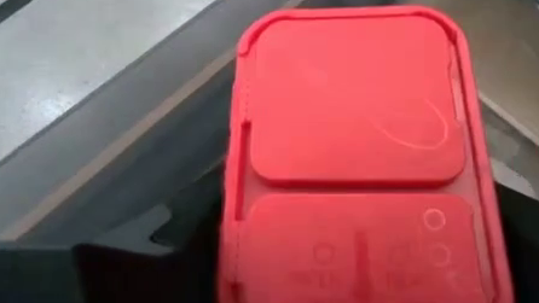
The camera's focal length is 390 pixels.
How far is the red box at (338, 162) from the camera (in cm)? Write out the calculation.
Real span ≈ 4.8 cm
Endpoints: (227, 162), (488, 162)
Span in the image = 488 - 227 = 261 px
Depth = focal length · real span / span in the image = 390 · 4.8 / 261 = 7.2 cm
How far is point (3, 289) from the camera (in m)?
0.036
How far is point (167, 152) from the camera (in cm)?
14.7
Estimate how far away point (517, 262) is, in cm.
6.7
